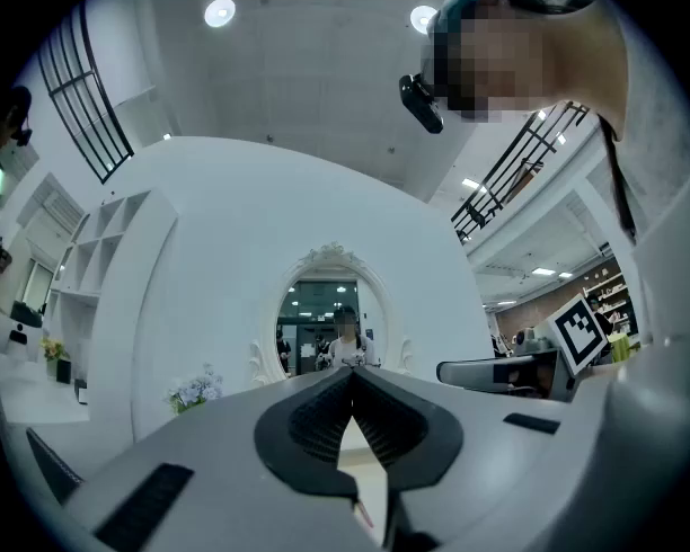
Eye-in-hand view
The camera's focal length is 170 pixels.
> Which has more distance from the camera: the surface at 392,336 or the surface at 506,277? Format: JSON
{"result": "surface at 506,277"}
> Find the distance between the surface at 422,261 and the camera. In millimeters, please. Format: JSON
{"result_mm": 867}
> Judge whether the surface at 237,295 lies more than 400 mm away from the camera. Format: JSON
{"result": true}
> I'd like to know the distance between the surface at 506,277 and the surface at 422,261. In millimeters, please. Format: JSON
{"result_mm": 3976}
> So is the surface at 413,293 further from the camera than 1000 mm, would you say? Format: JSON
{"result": false}
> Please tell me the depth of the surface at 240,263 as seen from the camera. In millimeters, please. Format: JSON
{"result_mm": 717}
